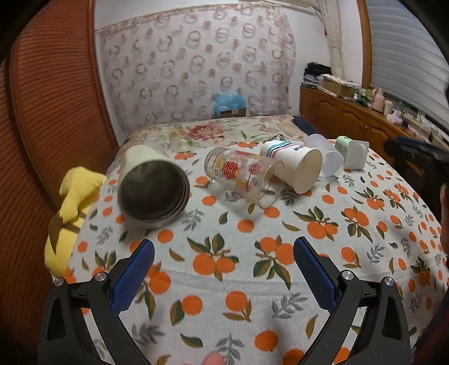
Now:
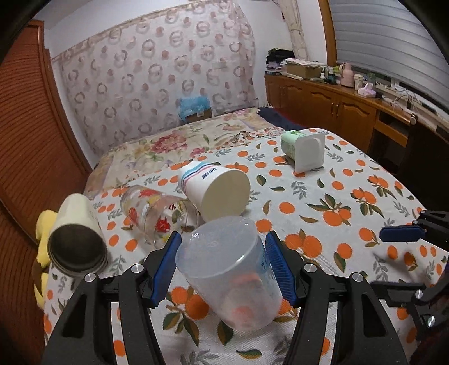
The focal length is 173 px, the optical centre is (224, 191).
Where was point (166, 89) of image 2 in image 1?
[205, 82]
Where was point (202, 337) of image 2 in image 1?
[293, 280]
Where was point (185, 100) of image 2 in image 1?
[221, 96]
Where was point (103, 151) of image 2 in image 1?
[131, 130]
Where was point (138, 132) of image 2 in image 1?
[170, 118]
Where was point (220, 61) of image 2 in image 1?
[261, 64]
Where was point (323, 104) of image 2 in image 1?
[352, 124]
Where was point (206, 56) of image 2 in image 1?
[248, 57]
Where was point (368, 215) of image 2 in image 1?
[395, 208]
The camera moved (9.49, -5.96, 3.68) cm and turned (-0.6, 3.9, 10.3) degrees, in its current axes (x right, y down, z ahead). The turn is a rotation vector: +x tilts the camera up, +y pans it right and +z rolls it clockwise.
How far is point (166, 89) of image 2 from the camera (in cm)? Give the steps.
Same point in image 1: (205, 82)
Lens distortion: too large to triangulate
Depth by eye ≈ 164.2 cm
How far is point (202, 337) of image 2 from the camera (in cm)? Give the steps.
Same point in image 1: (293, 280)
Lens distortion: too large to triangulate
Depth by eye ≈ 11.7 cm
